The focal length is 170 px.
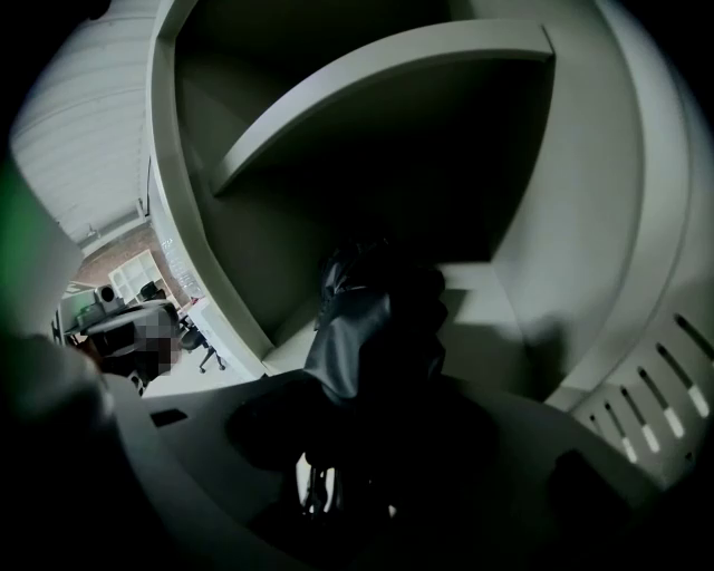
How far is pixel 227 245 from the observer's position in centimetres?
16.3

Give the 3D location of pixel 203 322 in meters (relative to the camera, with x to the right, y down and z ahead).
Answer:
(-1.031, 0.259, 0.879)

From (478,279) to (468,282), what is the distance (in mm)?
17

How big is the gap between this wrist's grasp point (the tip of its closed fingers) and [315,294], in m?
0.197

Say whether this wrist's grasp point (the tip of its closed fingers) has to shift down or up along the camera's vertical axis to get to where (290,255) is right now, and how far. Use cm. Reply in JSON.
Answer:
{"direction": "up", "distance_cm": 9.6}

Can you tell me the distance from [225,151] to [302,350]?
9.30 inches

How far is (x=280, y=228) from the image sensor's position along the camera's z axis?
0.228 meters

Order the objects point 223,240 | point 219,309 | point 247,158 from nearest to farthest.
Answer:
point 247,158
point 219,309
point 223,240

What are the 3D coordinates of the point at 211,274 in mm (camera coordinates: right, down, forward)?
(-138, -9, 130)

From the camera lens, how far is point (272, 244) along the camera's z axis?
0.218m

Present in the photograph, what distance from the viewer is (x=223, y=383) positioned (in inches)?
51.49

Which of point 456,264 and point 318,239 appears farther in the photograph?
point 318,239

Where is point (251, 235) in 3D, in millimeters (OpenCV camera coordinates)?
(-135, -62, 190)

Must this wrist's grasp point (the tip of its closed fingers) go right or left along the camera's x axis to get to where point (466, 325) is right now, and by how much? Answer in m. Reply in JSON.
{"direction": "right", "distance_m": 0.115}

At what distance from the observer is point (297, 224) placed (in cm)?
25.5

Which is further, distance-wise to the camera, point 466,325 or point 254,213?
point 254,213

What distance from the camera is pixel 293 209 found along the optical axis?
247 millimetres

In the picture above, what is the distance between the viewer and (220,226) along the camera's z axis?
15.4 centimetres

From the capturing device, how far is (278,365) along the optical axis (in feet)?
0.538

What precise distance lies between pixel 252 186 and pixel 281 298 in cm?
16.0

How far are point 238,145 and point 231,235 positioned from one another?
0.103 m

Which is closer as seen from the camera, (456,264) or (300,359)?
(300,359)

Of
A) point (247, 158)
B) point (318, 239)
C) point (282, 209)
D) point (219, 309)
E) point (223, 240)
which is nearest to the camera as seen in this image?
point (247, 158)

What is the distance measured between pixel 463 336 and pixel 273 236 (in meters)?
0.259

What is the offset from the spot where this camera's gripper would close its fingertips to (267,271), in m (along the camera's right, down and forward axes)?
(-0.116, -0.070, 0.106)

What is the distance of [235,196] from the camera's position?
0.543ft

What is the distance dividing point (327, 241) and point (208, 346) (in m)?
2.512
